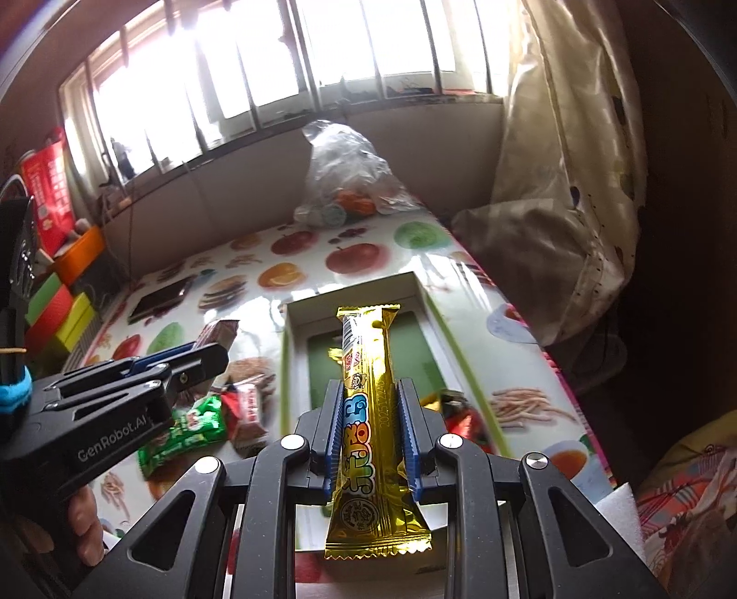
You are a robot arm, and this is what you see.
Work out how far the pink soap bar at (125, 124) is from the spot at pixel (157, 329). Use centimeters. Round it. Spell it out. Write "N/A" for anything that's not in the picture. N/A
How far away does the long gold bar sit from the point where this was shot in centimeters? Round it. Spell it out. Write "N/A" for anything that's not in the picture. ten centimetres
